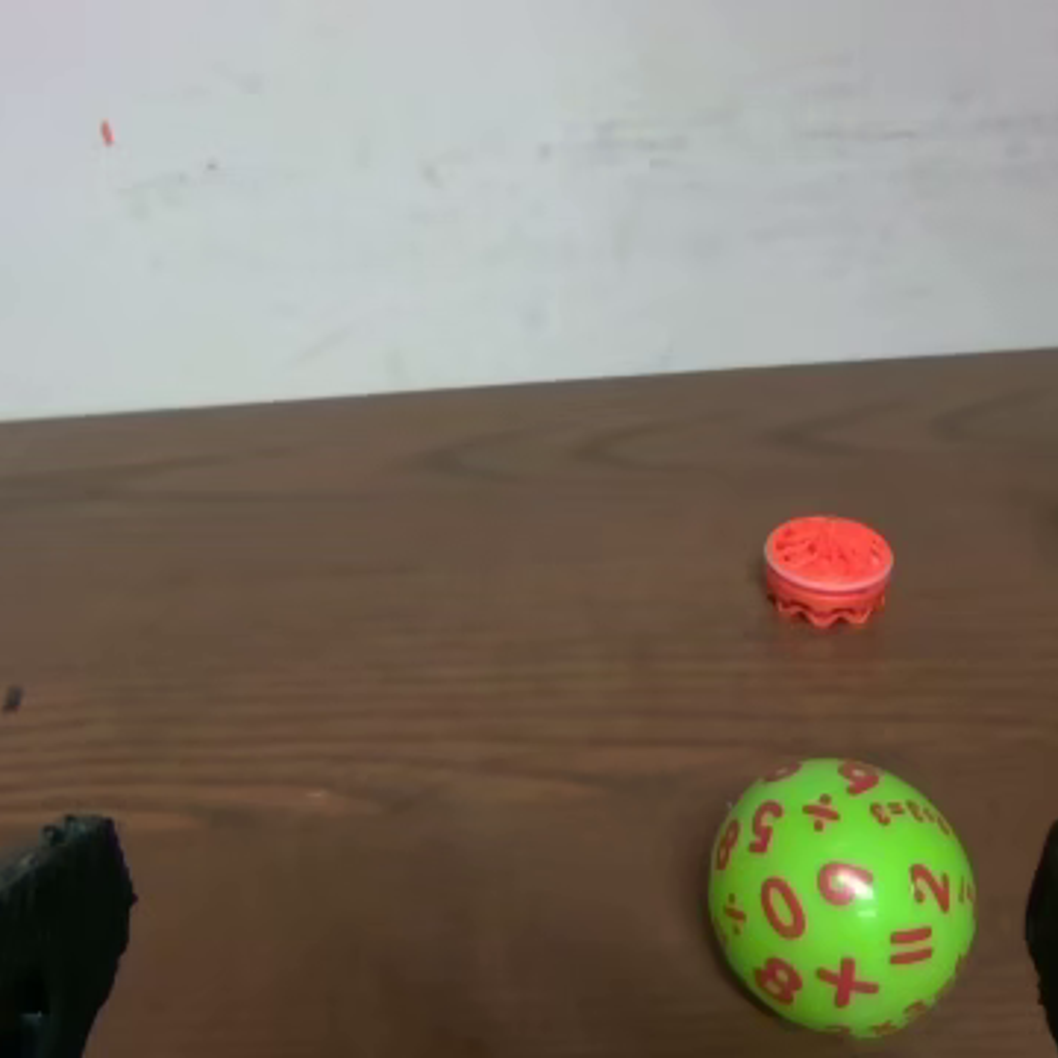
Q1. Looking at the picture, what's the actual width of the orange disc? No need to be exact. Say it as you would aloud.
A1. five centimetres

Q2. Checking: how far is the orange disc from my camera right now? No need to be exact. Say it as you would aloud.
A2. thirty-nine centimetres

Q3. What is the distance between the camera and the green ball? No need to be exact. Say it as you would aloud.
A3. twenty-one centimetres

